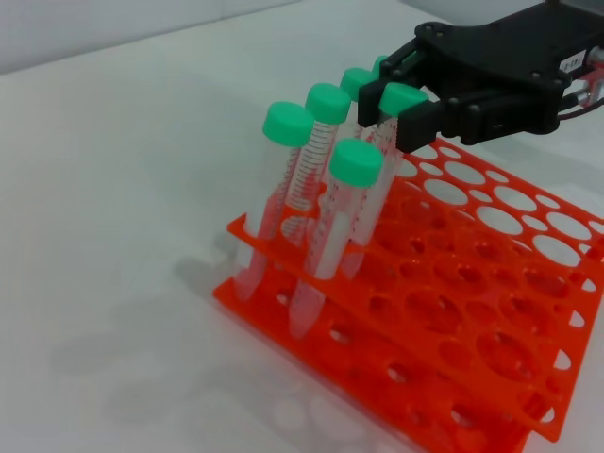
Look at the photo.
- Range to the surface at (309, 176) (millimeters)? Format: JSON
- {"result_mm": 287}
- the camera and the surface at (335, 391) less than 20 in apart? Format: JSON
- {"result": true}
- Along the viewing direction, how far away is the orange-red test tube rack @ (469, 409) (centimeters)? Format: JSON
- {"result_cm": 28.3}
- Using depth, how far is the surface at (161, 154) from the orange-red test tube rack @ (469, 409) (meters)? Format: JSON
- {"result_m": 0.258}
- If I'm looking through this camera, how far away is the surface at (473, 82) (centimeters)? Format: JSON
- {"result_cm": 26.0}
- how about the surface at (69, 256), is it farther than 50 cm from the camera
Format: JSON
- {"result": false}
